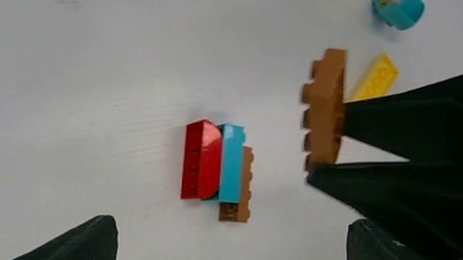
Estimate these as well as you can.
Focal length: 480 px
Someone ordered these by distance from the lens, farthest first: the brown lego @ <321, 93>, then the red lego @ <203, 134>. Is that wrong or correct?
wrong
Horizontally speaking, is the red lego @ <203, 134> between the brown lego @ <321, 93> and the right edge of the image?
no
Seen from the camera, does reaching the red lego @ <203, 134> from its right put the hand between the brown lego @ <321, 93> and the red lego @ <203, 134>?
yes
